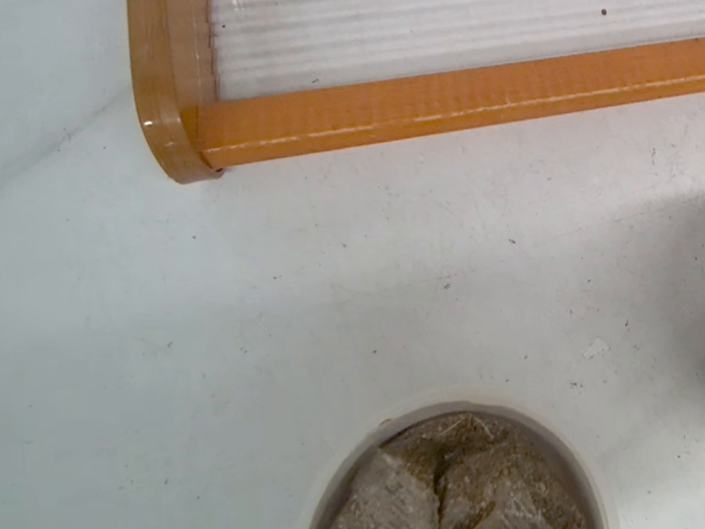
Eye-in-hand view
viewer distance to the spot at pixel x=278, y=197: 0.24 meters
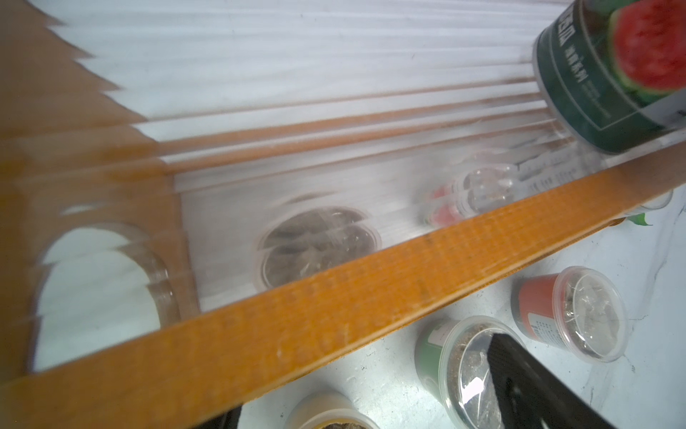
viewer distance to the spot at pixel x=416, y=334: 0.23 meters
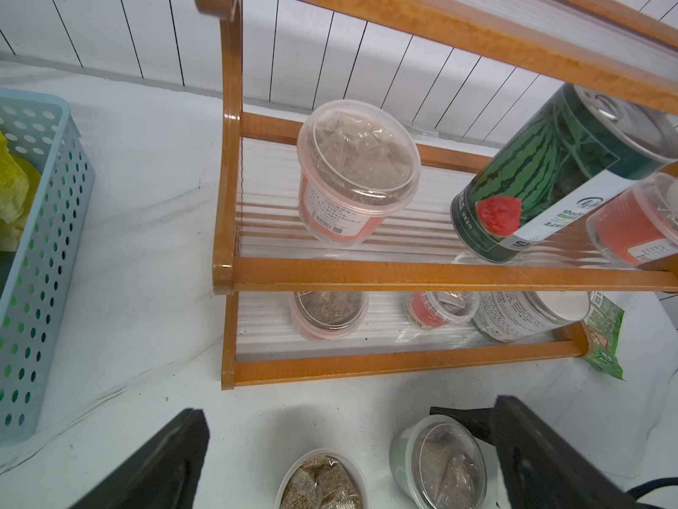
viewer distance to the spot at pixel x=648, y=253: 0.28 meters
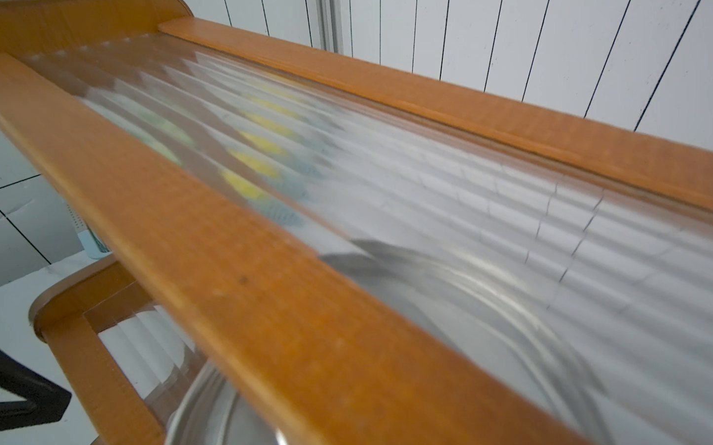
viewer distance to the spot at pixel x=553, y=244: 0.07 meters
